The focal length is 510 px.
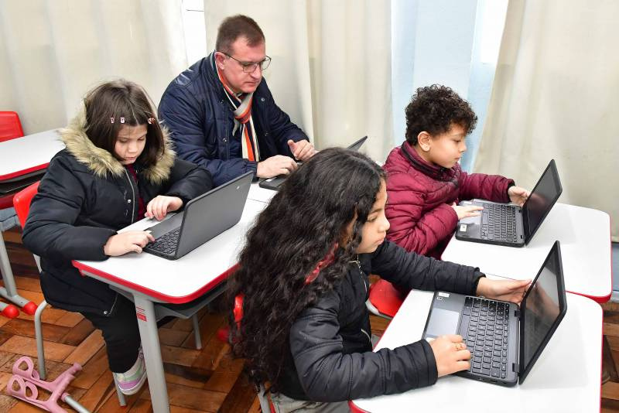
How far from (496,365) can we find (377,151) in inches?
61.7

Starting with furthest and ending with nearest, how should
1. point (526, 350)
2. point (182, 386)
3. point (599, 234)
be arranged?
point (182, 386)
point (599, 234)
point (526, 350)

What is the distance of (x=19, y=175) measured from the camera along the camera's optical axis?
7.15 feet

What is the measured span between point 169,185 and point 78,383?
841 millimetres

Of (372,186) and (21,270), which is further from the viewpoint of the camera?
(21,270)

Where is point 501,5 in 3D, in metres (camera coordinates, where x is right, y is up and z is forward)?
(0.79, 0.83, 2.11)

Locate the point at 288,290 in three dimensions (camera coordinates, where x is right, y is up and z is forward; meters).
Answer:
(-0.04, -0.17, 1.02)

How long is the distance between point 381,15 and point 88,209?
4.77ft

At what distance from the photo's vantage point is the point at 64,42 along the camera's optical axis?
279 centimetres

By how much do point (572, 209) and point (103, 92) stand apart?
1.59 meters

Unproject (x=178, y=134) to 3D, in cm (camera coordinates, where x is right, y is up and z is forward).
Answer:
(-55, 30, 214)

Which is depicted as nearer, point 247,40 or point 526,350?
point 526,350

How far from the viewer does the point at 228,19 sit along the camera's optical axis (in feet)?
6.87

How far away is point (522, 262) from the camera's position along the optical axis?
4.80 ft

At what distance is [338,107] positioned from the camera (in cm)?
247

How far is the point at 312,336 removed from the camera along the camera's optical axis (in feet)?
3.25

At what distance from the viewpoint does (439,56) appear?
2.24 metres

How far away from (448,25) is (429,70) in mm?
206

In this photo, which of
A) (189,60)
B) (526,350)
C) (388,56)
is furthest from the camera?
(189,60)

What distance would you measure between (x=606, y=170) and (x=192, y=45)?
207 centimetres

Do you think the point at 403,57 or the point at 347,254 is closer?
the point at 347,254

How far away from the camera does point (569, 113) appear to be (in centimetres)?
213

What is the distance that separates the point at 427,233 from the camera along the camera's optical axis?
160 centimetres
